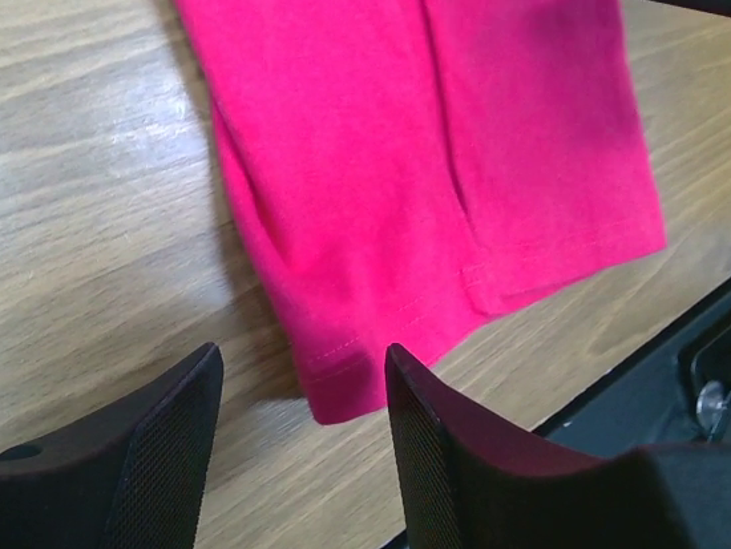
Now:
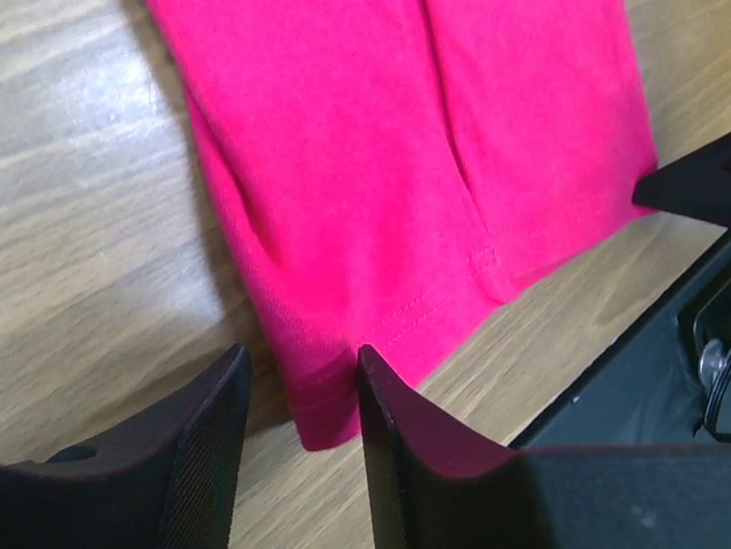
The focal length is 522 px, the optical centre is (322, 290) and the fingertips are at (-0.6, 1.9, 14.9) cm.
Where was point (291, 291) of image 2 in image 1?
[296, 283]
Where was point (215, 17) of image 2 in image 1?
[242, 41]
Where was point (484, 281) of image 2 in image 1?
[473, 294]
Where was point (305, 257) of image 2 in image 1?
[308, 254]
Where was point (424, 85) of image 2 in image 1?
[427, 114]
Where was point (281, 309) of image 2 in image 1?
[288, 297]
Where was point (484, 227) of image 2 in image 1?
[477, 246]
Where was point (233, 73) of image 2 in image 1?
[253, 89]
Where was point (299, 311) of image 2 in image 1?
[304, 302]
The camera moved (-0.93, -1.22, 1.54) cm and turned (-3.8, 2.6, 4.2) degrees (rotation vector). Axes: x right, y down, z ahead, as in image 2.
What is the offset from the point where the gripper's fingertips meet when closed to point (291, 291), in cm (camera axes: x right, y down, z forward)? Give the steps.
Match in image 1: (296, 283)
Lens distortion: small
With the camera's turn undone = (296, 283) rotated by (3.8, -2.6, -4.2) degrees = (270, 251)
Shift in y = 251 − 291 = -40 px
Pixels from centre = 251 − 290 = -39 px
Depth = (focal length × move down − pixels from centre × move ahead) / shift = (522 × (-1.22) − (-39) × 1.54) / (-40) = (-636.84 − (-60.06)) / (-40) = -576.78 / (-40) = 14.4 cm
Right of the camera = (x − centre x) × depth / focal length = (291 − 322) × 14.4 / 522 = -0.9 cm
Down from the camera = (y − centre y) × depth / focal length = (291 − 290) × 14.4 / 522 = 0.0 cm
From the fingertips = (right, down, depth) − fingertips = (-0.9, 0.0, 14.4) − (-0.6, 1.9, 14.9) = (-0.3, -1.9, -0.5) cm
Between the fingers? maybe
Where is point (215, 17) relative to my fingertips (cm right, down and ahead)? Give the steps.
Match in image 1: (242, 41)
Lens distortion: small
With the camera's turn undone = (242, 41) rotated by (3.8, -2.6, -4.2) degrees = (194, 2)
Shift in x = 194 − 215 = -21 px
Pixels from centre = 194 − 322 = -128 px
Depth = (focal length × move right − pixels from centre × move ahead) / shift = (522 × (-0.93) − (-128) × 1.54) / (-21) = (-485.46 − (-197.12)) / (-21) = -288.34 / (-21) = 13.7 cm
Right of the camera = (x − centre x) × depth / focal length = (215 − 322) × 13.7 / 522 = -2.8 cm
Down from the camera = (y − centre y) × depth / focal length = (17 − 290) × 13.7 / 522 = -7.2 cm
From the fingertips = (right, down, depth) − fingertips = (-2.8, -7.2, 13.7) − (-0.6, 1.9, 14.9) = (-2.2, -9.1, -1.2) cm
Between the fingers? no
